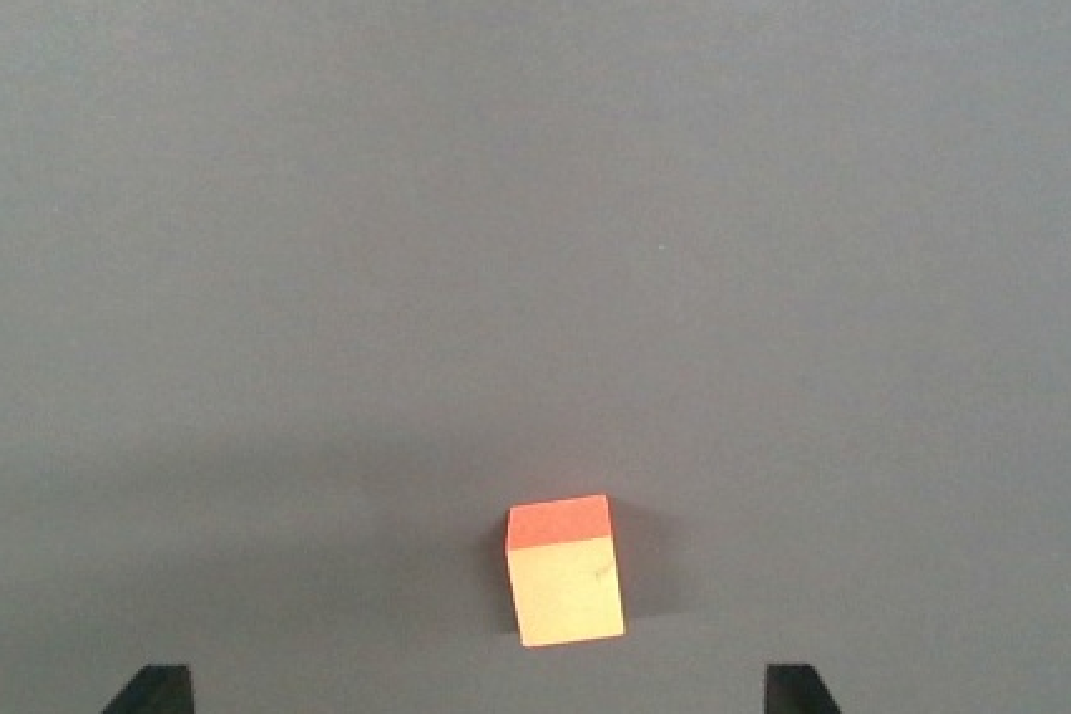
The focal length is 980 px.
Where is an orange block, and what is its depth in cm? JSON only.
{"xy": [566, 576], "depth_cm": 55.2}
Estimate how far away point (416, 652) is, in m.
0.631
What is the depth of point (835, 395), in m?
0.580
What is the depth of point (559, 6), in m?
0.530
